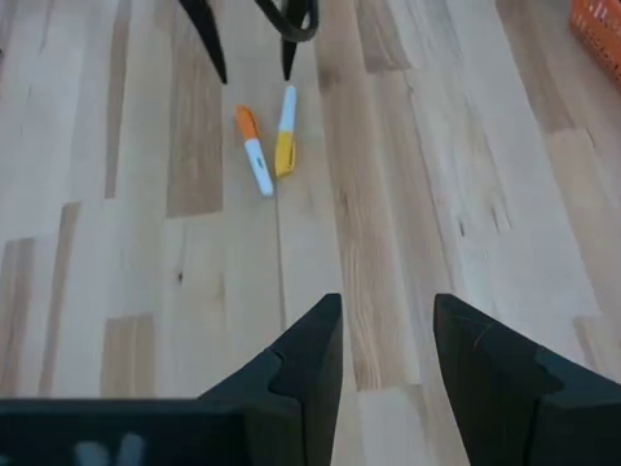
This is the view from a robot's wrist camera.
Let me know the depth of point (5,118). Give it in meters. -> 0.403 m
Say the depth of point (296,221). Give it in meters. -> 0.328 m
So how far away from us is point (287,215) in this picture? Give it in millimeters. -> 331 mm
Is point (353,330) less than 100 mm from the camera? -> no
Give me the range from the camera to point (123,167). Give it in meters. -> 0.368 m
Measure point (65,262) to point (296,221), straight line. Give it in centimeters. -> 18.3 cm
